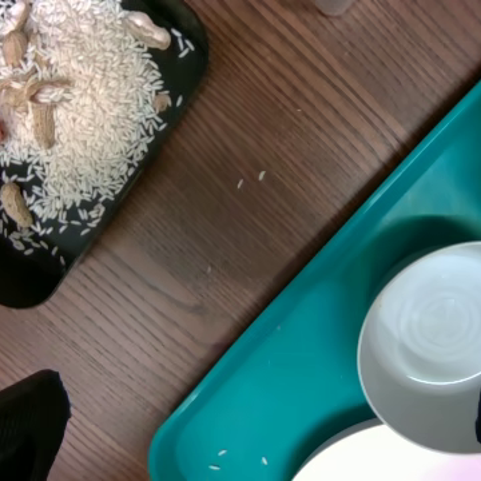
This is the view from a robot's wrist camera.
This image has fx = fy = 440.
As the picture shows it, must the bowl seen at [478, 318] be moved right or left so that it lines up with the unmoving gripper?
left
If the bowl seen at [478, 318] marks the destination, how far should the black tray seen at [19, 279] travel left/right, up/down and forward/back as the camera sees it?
right by 279 millimeters, down by 24 millimeters, forward by 1 millimeter
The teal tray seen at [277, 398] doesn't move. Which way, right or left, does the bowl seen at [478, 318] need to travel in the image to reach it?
left
